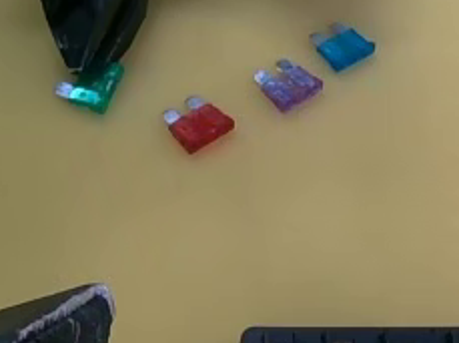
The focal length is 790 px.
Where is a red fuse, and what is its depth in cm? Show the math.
Pixel: (195, 127)
Edge pixels: (173, 136), (217, 111)
Size in pixels = sqrt((217 - 173)^2 + (136 - 111)^2) = 51 px
True size: about 1.7 cm
Distance = focal length * true size / size in pixels = 790 * 1.7 / 51 = 26.3 cm
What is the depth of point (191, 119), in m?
0.254
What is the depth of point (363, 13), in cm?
28.9
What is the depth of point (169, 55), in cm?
26.9
